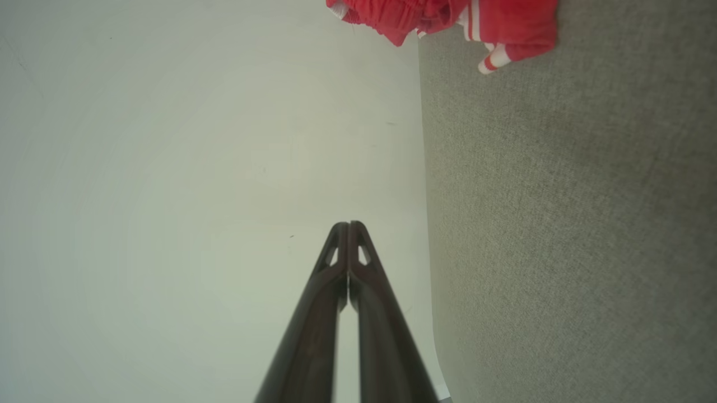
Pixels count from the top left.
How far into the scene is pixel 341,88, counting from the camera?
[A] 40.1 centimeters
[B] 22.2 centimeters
[A]
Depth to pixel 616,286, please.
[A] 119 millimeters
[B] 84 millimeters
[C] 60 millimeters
[A]
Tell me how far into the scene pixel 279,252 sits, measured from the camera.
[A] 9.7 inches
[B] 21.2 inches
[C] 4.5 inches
[B]
